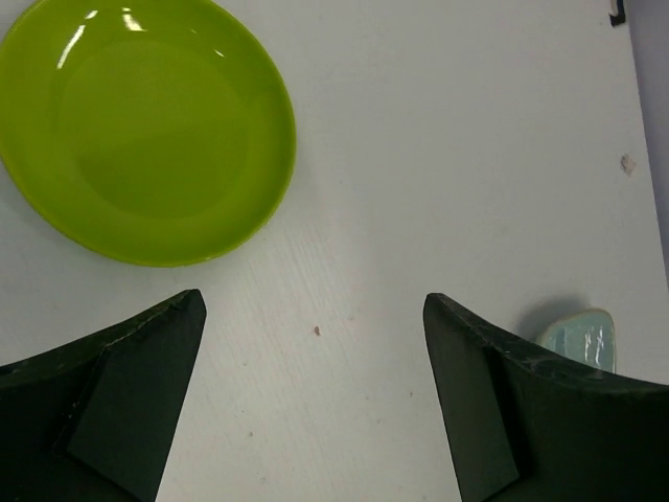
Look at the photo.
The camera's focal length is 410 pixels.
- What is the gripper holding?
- The gripper isn't holding anything; its jaws are open.
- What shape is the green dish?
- It is round, with a shallow, smooth form.
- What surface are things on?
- A white, slightly marked surface
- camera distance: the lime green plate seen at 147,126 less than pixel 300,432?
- Yes
